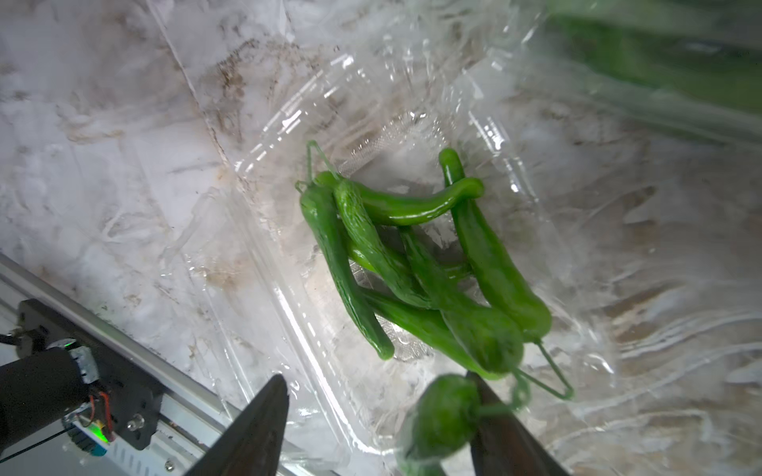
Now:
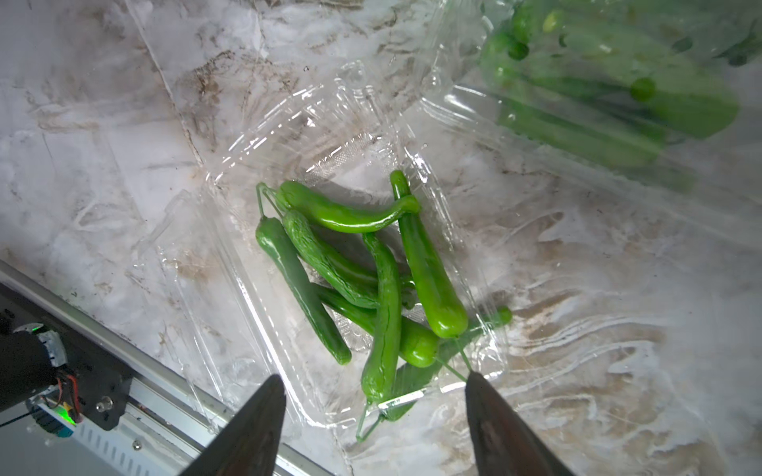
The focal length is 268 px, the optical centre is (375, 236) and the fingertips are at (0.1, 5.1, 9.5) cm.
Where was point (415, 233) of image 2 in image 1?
[473, 221]
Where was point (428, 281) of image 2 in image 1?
[495, 274]
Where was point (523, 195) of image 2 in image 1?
[603, 169]
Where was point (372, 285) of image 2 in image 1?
[426, 281]
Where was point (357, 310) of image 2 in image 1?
[406, 314]
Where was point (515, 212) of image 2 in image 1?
[593, 190]
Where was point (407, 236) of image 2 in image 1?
[463, 225]
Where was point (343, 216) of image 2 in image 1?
[388, 207]
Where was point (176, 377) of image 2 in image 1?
[207, 393]
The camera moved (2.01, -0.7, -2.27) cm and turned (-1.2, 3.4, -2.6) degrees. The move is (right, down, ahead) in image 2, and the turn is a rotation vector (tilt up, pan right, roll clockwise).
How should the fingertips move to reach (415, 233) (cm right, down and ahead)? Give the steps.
Same point in image 1: (473, 221)
Lens distortion: small
Corrected for the turn = (473, 221) rotated by (1.2, -3.4, 2.6) degrees = (456, 220)
Parallax in x = 456 − 415 = 41 px
Pixels from centre = 456 − 375 = 81 px
Depth = (focal length × move right − pixels from centre × move ahead) ÷ parallax = (268 × 2.01 − 81 × (-2.27)) ÷ 41 = (538.68 − (-183.87)) ÷ 41 = 722.55 ÷ 41 = 17.6 cm
Right of the camera = (x − centre x) × depth ÷ focal length = (415 − 375) × 17.6 ÷ 268 = 2.6 cm
Down from the camera = (y − centre y) × depth ÷ focal length = (233 − 236) × 17.6 ÷ 268 = -0.2 cm
From the fingertips = (right, down, depth) − fingertips = (2.6, -0.2, 17.6) − (0.1, 5.1, 9.5) = (2.5, -5.3, 8.1) cm
Between the fingers? no
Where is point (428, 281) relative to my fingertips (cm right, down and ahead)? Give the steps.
Same point in image 1: (495, 274)
Lens distortion: small
Corrected for the turn = (495, 274) rotated by (1.2, -3.4, 2.6) degrees = (474, 272)
Parallax in x = 474 − 428 = 46 px
Pixels from centre = 474 − 375 = 99 px
Depth = (focal length × move right − pixels from centre × move ahead) ÷ parallax = (268 × 2.01 − 99 × (-2.27)) ÷ 46 = (538.68 − (-224.73)) ÷ 46 = 763.41 ÷ 46 = 16.6 cm
Right of the camera ≈ 3.3 cm
Down from the camera ≈ 2.6 cm
From the fingertips = (right, down, depth) − fingertips = (3.3, 2.6, 16.6) − (0.1, 5.1, 9.5) = (3.2, -2.5, 7.1) cm
Between the fingers? no
